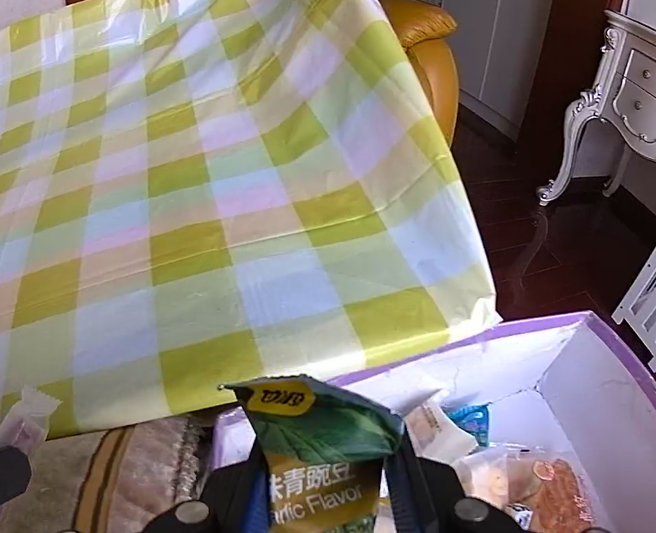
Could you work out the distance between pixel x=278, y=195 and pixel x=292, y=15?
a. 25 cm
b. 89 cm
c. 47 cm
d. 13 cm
a
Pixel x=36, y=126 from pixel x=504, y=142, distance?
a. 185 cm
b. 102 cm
a
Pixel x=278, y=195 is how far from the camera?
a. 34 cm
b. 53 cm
a
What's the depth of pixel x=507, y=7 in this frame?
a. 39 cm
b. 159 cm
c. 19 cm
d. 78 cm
b
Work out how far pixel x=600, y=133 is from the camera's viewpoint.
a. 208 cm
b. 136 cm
b
